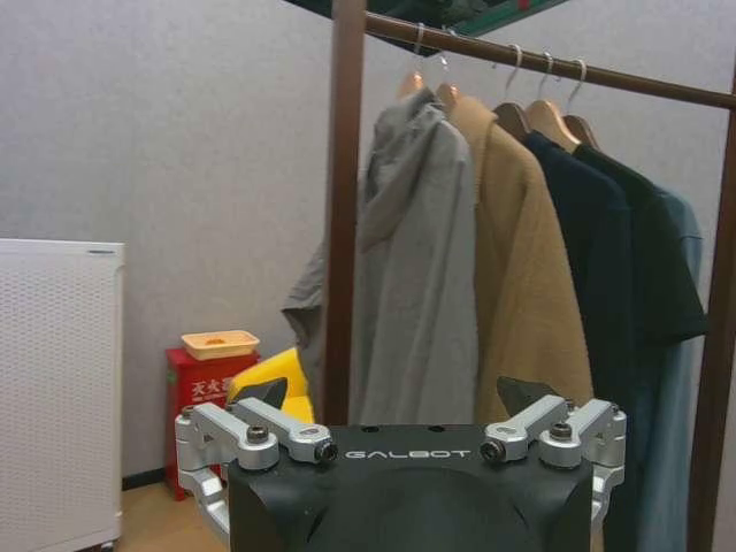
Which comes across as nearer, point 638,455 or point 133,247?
point 638,455

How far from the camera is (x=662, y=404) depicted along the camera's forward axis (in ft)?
1.59

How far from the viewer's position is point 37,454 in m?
1.43

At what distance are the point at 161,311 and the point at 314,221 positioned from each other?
828 mm

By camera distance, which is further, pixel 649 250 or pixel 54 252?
pixel 54 252

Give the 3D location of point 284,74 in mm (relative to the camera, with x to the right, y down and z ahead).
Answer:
(-403, -977, 2112)

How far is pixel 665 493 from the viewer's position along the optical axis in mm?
496

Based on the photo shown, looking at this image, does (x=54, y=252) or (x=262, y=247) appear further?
(x=262, y=247)

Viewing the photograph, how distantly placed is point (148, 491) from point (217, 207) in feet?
4.14

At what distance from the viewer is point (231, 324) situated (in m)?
2.10

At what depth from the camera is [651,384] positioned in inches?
19.05

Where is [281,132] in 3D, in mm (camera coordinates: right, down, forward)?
(-422, -708, 2135)

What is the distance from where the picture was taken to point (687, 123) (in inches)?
58.57

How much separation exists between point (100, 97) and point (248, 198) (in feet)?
2.23

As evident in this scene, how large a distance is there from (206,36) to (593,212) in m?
1.97

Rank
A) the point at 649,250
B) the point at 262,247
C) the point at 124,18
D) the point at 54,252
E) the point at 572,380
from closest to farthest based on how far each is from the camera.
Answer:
the point at 572,380, the point at 649,250, the point at 54,252, the point at 124,18, the point at 262,247

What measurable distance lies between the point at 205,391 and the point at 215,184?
2.931 ft

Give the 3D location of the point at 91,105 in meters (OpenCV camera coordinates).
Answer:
(-1.049, -0.668, 1.688)

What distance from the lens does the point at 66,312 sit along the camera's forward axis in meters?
1.41

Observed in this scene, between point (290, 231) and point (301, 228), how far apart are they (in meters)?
0.07

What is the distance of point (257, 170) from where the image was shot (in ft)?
6.85

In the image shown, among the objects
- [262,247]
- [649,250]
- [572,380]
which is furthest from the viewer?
[262,247]

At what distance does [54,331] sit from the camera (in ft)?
4.61
